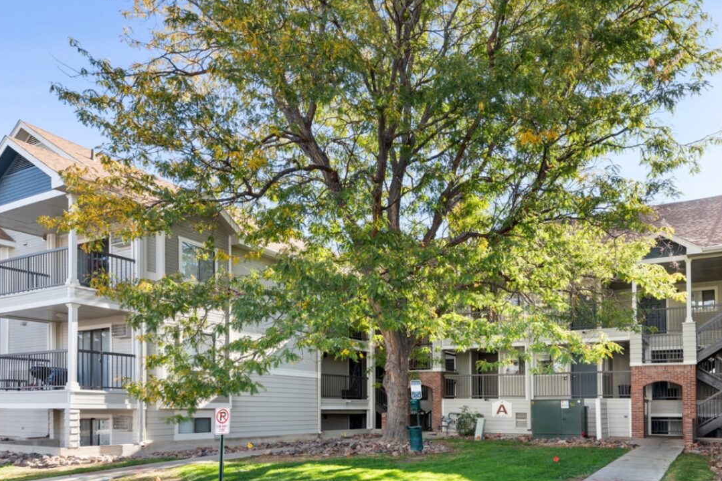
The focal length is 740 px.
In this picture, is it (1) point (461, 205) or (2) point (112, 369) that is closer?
(1) point (461, 205)

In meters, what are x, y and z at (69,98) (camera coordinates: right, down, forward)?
(-5.40, -2.69, 14.21)

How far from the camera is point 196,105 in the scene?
14008mm

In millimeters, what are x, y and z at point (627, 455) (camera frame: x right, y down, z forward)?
(6272, 5059, 17158)

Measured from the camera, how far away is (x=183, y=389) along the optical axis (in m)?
13.3

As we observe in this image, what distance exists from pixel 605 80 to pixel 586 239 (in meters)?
4.75

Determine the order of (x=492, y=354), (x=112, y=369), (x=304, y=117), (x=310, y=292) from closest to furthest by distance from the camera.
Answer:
(x=310, y=292) < (x=304, y=117) < (x=112, y=369) < (x=492, y=354)

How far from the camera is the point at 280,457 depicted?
1725 cm

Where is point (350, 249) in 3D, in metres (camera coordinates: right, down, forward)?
(-0.17, 0.16, 13.34)

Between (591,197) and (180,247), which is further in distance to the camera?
(180,247)

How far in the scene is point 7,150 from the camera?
21.5m

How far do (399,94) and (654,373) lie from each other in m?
13.8

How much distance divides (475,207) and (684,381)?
10013 millimetres

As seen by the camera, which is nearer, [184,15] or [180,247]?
[184,15]

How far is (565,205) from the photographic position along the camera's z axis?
1431 centimetres

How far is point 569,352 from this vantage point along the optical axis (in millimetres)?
16194

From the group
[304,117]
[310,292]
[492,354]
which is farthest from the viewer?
[492,354]

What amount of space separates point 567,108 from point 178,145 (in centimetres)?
718

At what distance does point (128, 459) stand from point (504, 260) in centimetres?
1119

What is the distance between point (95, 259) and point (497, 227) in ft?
38.2

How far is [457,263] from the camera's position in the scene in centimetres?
1298

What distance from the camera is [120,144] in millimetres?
14101

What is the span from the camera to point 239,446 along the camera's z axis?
71.3ft
